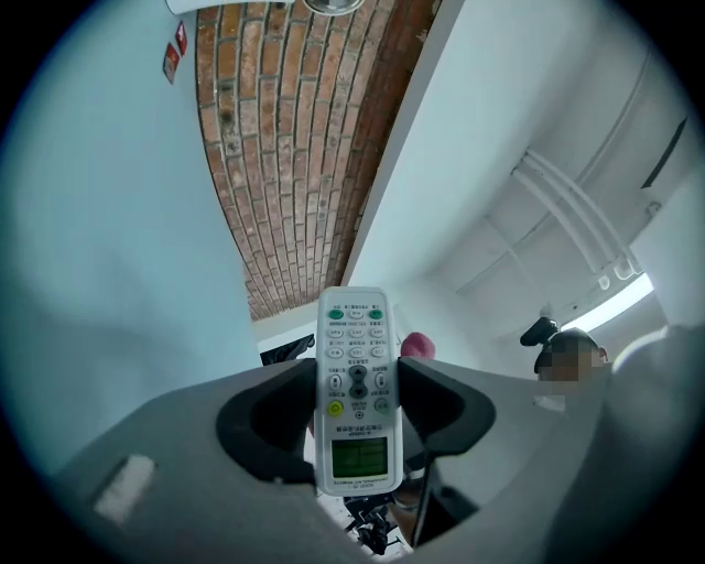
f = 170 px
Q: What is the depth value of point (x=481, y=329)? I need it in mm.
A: 2087
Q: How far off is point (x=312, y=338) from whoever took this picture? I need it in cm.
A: 228.1
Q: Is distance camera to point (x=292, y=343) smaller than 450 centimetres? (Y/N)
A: Y.
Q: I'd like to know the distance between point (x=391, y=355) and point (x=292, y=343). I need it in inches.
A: 88.5
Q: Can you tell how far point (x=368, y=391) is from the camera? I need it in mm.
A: 79
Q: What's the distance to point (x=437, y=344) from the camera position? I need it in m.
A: 1.795
